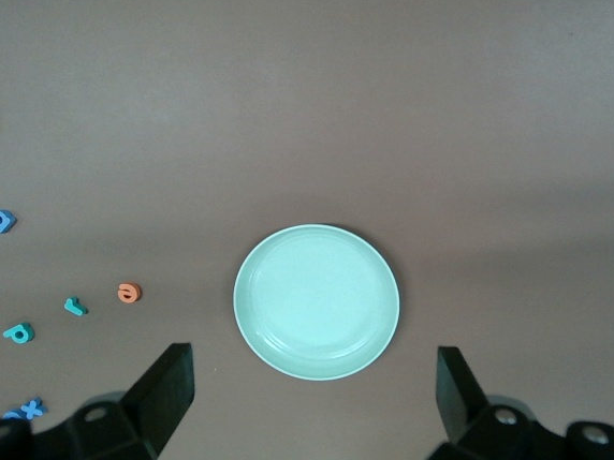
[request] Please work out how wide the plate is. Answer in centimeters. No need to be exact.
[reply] 20 cm.
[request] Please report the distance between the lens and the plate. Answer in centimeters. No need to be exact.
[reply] 51 cm.
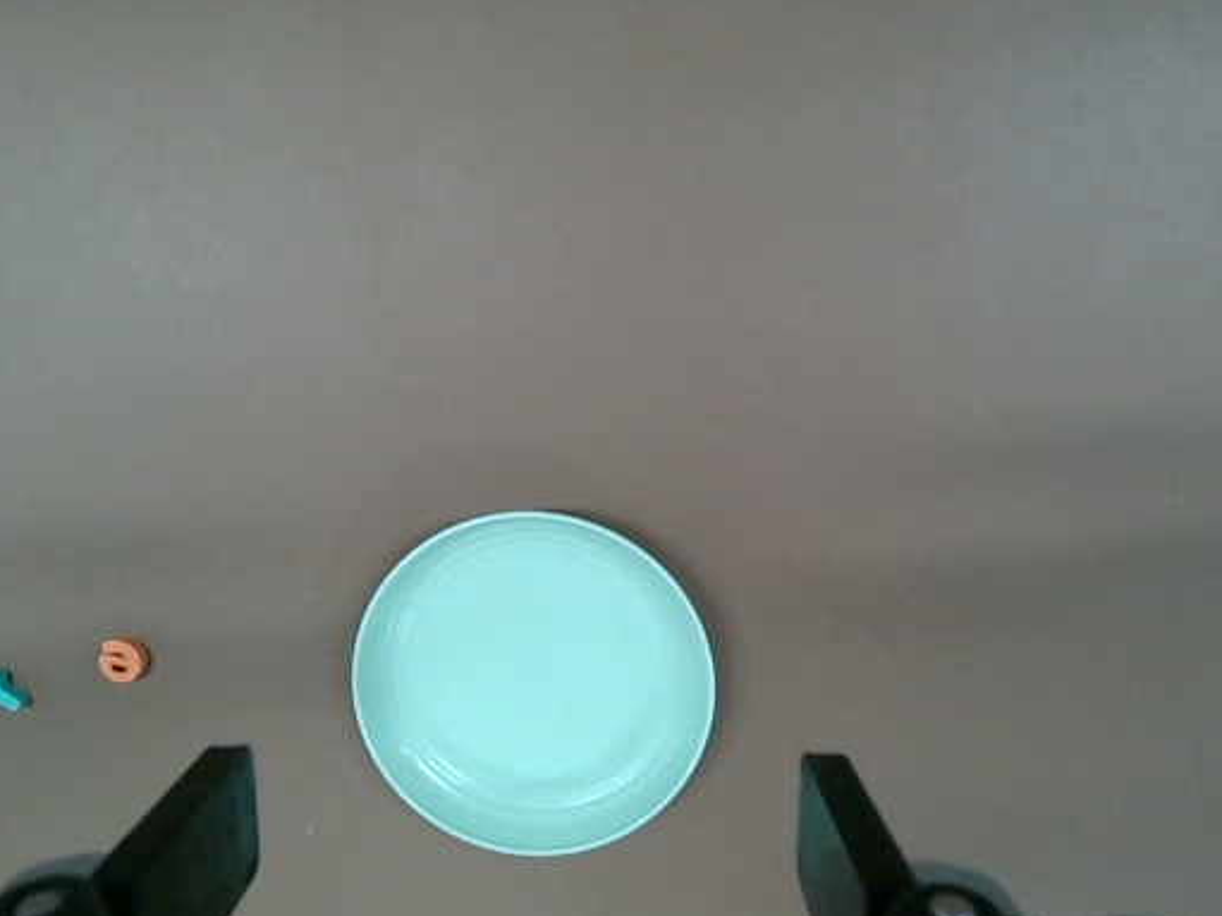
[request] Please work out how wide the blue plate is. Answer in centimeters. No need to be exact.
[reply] 20 cm.
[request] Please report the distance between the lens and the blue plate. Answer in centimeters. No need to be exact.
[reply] 52 cm.
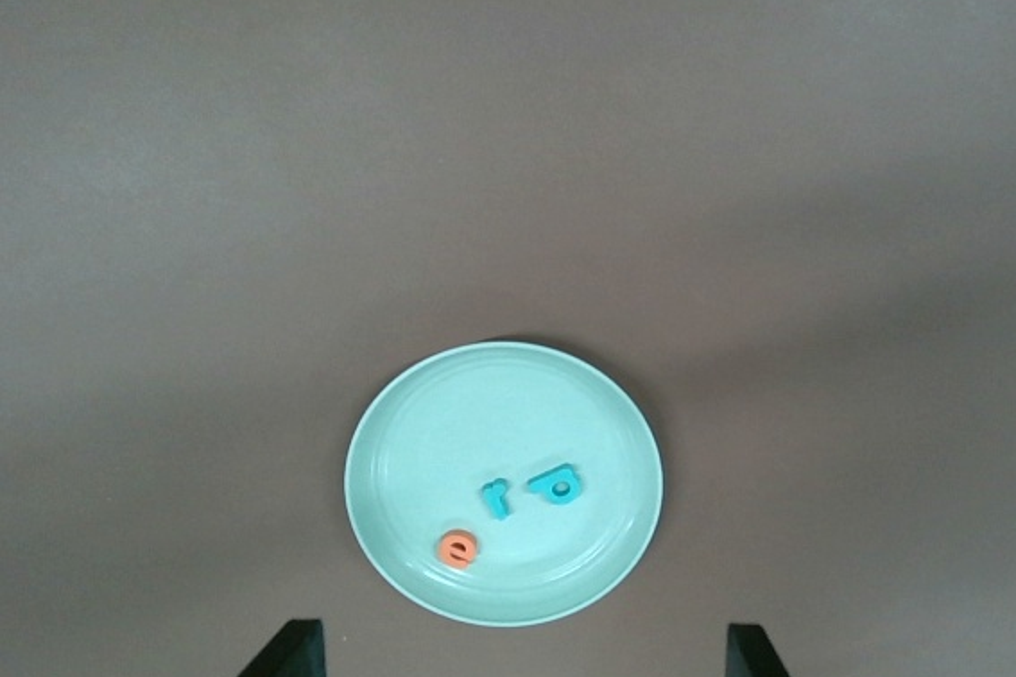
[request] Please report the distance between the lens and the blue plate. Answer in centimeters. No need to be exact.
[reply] 45 cm.
